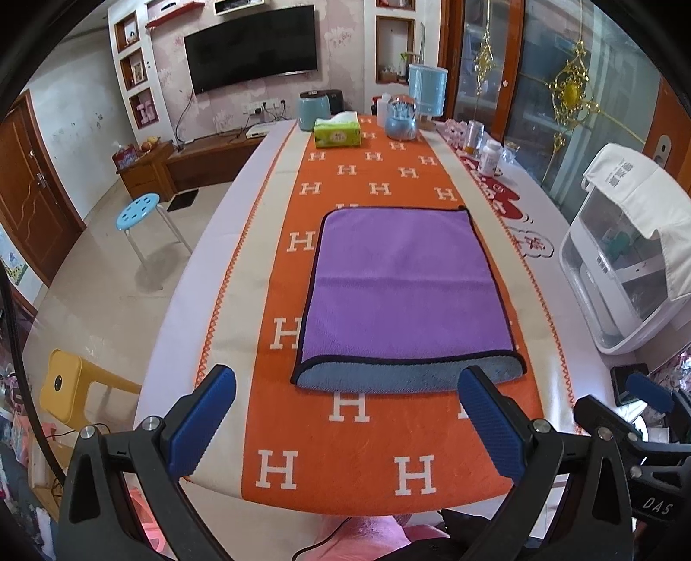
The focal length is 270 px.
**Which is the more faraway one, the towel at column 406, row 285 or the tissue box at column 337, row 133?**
The tissue box.

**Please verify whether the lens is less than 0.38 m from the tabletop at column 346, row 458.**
Yep.

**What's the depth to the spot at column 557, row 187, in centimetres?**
Approx. 58.6 cm.

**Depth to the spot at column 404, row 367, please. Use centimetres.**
Approx. 29.7 cm.

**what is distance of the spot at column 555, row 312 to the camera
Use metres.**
Approx. 0.348 m.

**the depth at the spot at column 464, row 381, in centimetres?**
Approx. 10.3 cm.

